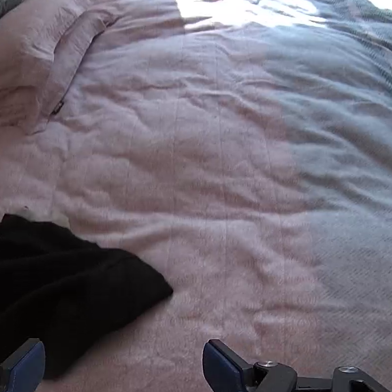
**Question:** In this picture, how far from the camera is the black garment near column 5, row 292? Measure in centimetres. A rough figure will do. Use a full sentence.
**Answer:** From the lens, the black garment near column 5, row 292 is about 42 cm away.

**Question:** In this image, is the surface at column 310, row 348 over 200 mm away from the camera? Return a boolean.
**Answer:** True

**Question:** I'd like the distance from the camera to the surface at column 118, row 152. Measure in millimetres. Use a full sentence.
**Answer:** From where the picture was taken, the surface at column 118, row 152 is about 612 mm away.

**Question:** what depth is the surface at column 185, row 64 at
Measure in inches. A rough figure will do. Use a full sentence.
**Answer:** The depth of the surface at column 185, row 64 is 30 in.

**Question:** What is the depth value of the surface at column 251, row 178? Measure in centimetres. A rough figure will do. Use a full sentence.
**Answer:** Measured from the camera, the surface at column 251, row 178 is 54 cm away.

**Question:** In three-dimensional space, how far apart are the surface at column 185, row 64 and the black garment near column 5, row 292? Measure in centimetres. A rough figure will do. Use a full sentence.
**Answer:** The distance of the surface at column 185, row 64 from the black garment near column 5, row 292 is about 58 cm.

